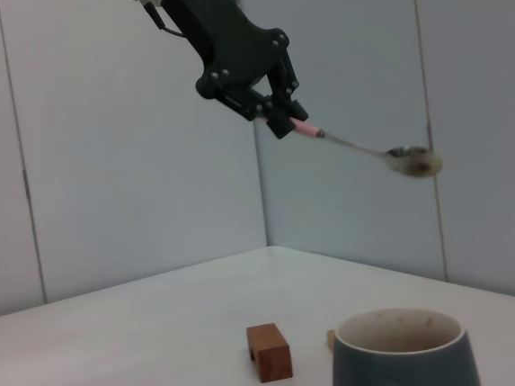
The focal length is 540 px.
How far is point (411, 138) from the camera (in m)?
0.720
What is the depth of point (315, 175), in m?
0.890
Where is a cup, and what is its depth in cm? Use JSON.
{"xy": [369, 341], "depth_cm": 37.1}
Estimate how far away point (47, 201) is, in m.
0.834
